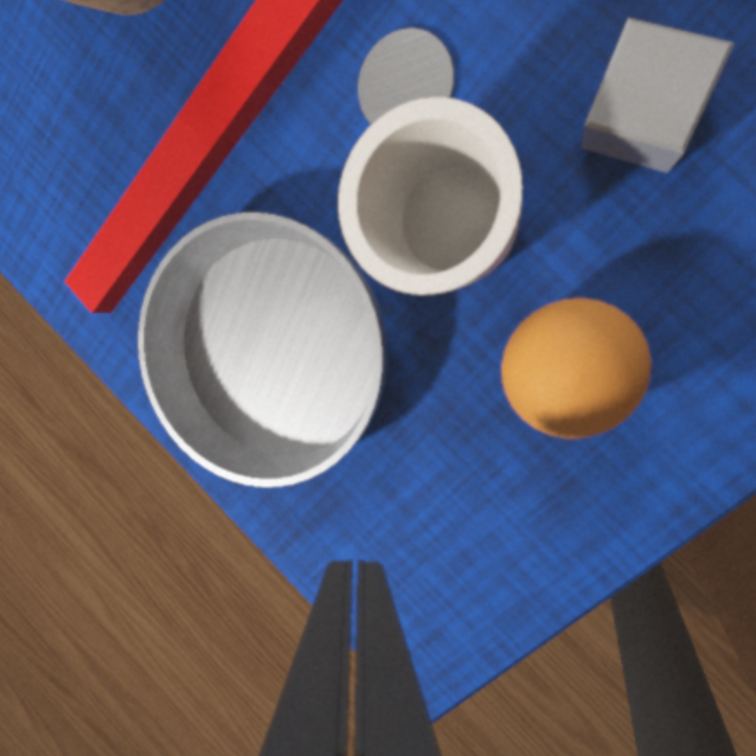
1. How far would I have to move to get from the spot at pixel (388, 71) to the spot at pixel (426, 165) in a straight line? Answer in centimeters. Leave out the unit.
3
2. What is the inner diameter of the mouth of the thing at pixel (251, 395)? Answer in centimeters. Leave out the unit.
7
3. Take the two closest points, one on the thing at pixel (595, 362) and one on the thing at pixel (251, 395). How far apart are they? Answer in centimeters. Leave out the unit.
3
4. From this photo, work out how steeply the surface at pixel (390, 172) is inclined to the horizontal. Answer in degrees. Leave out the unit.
86
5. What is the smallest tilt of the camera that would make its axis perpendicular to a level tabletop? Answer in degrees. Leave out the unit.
18
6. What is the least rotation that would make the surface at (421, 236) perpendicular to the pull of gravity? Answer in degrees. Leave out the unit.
0
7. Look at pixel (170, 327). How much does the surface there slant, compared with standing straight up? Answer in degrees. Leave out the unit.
18
